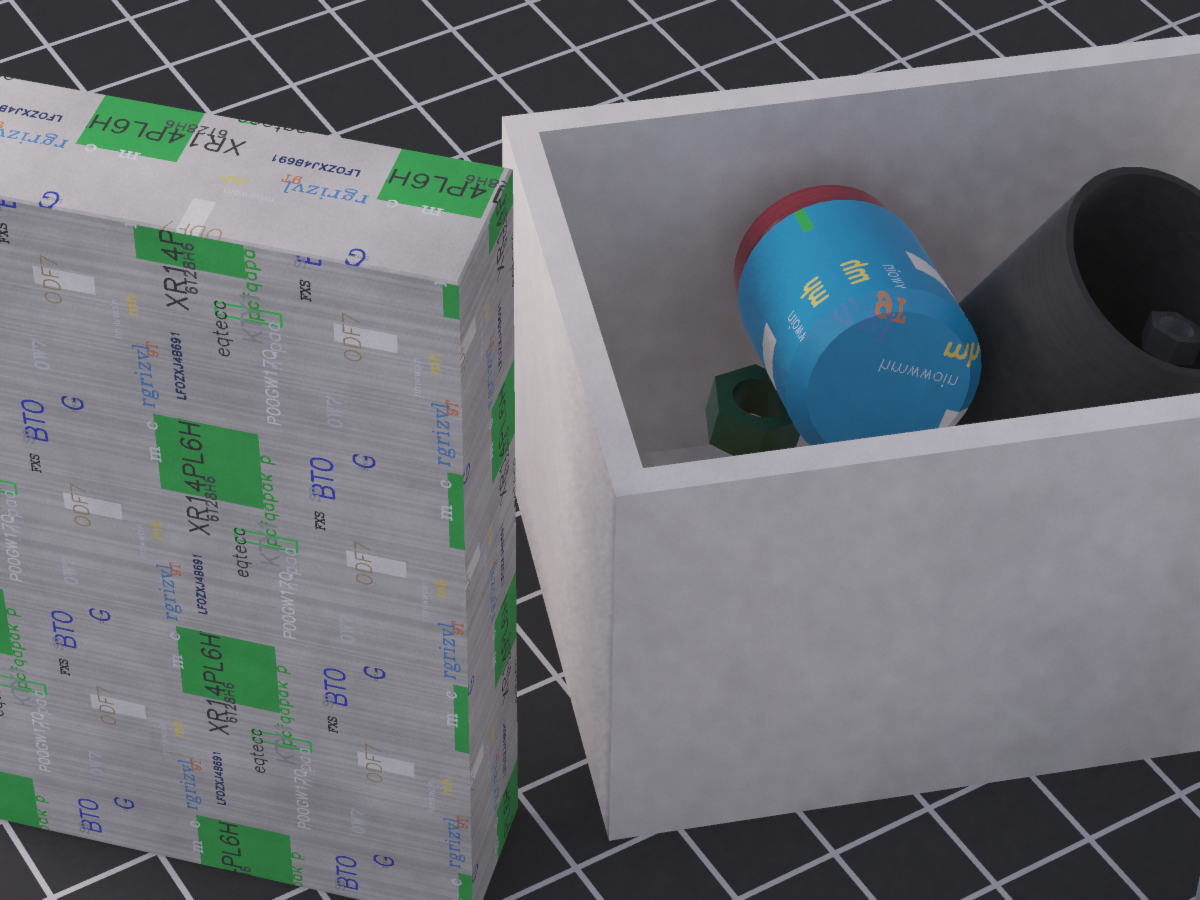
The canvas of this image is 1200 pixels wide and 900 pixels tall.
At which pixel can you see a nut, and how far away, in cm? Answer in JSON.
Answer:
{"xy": [1171, 338], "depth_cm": 121.9}

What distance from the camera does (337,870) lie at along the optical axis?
118.0 centimetres

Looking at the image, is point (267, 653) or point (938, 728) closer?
point (267, 653)

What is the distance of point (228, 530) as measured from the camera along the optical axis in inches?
42.39

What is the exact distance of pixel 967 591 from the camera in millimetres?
1158

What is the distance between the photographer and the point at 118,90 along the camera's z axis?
4.984ft

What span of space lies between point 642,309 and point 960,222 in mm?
125

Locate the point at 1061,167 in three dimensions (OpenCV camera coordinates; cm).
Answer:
(17.4, -10.7, 129.1)

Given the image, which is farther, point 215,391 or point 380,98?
point 380,98

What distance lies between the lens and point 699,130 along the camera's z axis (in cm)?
124.2

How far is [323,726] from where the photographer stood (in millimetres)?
1129

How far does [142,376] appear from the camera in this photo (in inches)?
40.94

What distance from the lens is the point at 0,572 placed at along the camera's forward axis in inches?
44.11

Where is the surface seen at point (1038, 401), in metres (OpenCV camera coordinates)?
(0.154, -0.017, 1.200)

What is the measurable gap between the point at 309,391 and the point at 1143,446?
28.5cm

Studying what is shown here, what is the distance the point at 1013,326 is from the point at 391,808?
275 mm

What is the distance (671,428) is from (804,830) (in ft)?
0.65

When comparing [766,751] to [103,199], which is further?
[766,751]
